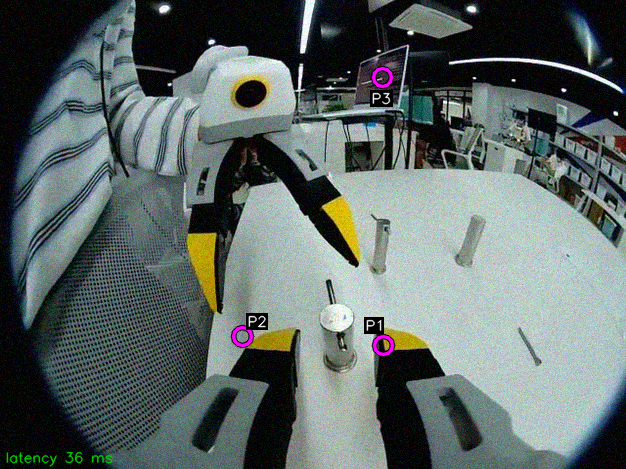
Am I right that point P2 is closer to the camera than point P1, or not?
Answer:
nope
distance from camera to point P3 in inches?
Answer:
21.3 inches
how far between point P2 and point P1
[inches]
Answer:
5.3 inches
